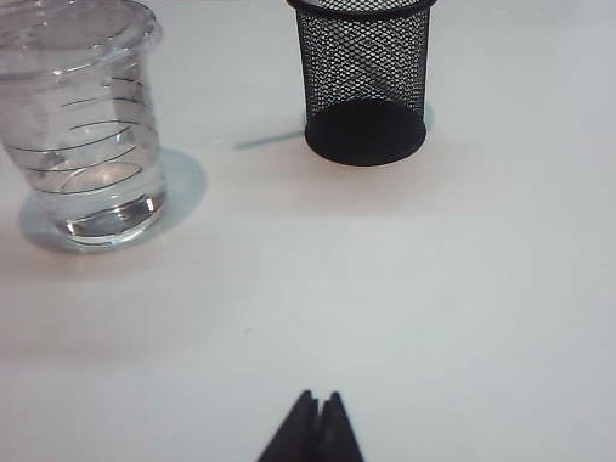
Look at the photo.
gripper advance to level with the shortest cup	163 mm.
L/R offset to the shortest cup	Left: 124 mm.
